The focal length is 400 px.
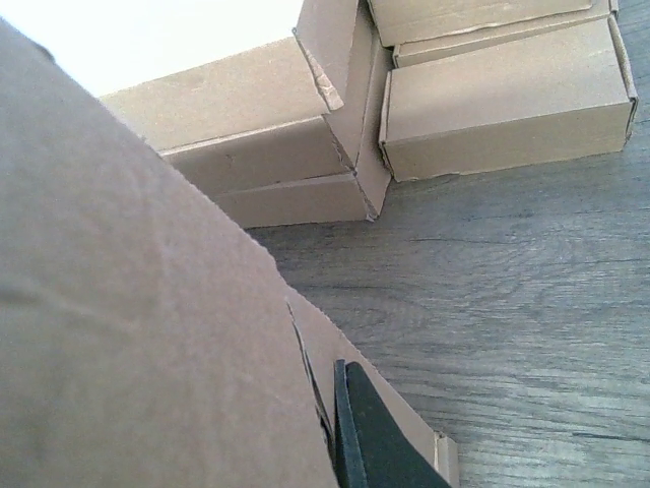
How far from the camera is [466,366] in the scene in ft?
0.901

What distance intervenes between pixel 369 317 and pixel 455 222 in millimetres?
108

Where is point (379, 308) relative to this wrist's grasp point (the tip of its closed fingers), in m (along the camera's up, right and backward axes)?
(-0.018, 0.044, -0.227)

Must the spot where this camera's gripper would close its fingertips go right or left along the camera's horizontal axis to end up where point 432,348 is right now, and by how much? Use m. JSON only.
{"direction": "right", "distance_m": 0.079}

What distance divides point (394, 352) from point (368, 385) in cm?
23.1

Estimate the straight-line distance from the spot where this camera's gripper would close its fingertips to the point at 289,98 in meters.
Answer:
0.214

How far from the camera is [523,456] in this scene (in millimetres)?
238

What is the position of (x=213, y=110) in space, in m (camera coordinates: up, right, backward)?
(0.095, -0.078, -0.281)

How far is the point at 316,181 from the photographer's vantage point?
0.333m

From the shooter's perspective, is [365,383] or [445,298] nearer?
[365,383]

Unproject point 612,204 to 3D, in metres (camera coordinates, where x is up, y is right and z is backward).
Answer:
(0.029, 0.213, -0.288)

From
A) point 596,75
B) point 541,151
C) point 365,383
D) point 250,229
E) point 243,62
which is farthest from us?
point 250,229

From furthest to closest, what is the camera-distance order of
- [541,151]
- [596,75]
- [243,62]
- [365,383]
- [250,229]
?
[250,229] > [541,151] > [596,75] > [243,62] > [365,383]

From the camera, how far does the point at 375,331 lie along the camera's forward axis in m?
0.314

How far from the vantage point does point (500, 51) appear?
0.334m

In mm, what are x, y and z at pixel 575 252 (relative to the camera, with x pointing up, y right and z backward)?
(-6, 182, -283)

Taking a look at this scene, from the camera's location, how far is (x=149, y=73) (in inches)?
10.58

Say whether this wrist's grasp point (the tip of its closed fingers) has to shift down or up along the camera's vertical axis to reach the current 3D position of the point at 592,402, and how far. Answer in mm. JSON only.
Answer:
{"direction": "down", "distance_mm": 61}

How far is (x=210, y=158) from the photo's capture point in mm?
326

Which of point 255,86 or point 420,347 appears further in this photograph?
point 420,347

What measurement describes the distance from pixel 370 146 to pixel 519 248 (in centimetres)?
14.6

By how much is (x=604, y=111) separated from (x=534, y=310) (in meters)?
0.149

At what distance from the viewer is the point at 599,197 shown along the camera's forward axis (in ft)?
0.966

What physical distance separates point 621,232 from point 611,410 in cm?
12.2

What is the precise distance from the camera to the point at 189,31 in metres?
0.279

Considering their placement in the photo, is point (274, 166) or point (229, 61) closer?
point (229, 61)
